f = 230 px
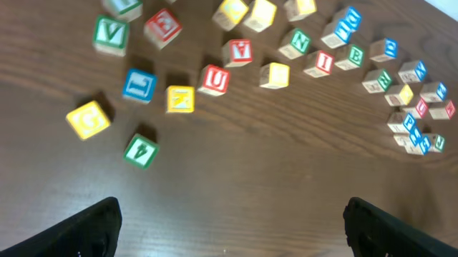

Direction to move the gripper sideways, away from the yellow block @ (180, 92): right.
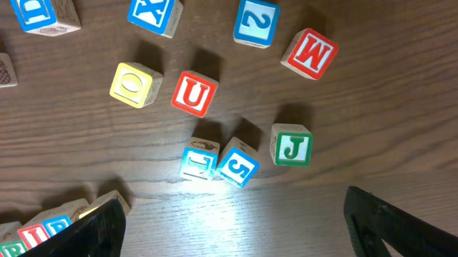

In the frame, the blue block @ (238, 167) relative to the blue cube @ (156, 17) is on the right.
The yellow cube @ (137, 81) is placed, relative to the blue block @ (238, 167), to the left in this shot.
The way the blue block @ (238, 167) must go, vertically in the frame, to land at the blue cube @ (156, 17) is up.
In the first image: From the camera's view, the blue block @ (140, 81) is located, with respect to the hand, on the left.
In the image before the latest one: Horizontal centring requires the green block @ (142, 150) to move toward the right.
